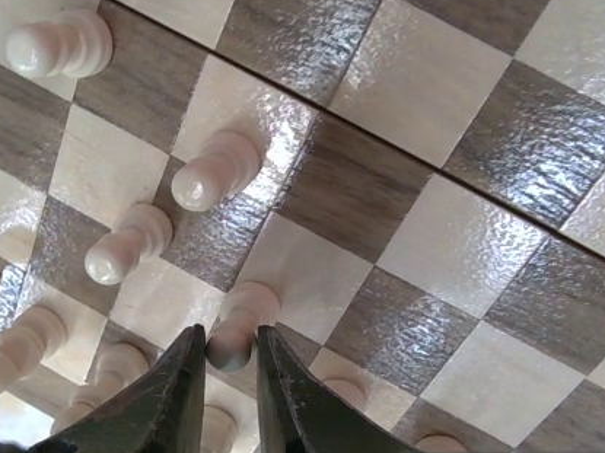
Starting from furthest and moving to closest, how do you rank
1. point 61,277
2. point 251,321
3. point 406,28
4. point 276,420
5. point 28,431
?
point 28,431
point 61,277
point 251,321
point 406,28
point 276,420

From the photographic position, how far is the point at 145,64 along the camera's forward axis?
14.4cm

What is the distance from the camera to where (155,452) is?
6.9 cm

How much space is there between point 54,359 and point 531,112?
0.161m

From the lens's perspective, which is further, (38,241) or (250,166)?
(38,241)

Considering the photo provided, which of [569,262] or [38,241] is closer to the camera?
[569,262]

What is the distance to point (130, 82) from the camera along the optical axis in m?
0.146

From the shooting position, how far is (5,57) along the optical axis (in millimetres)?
150

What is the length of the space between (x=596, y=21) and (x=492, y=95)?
0.024 meters

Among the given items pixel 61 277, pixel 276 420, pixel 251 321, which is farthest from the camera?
pixel 61 277

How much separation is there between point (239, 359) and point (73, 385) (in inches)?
3.15

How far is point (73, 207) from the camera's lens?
0.162m

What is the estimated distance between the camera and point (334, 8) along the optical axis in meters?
0.132

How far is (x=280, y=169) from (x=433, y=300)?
2.06 inches

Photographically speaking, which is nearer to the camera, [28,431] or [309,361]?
[309,361]

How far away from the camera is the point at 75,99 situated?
150 millimetres

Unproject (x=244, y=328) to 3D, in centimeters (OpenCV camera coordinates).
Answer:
(-1.5, 2.7, 14.8)

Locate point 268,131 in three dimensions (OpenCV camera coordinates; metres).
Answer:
(-0.009, -0.023, 0.144)

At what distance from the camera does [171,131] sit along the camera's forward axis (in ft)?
0.488

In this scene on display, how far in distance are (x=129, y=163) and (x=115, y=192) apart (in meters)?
0.010

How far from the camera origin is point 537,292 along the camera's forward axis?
0.146 metres

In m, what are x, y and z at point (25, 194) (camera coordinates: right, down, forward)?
(-0.083, -0.010, 0.164)

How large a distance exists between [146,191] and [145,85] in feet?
0.094
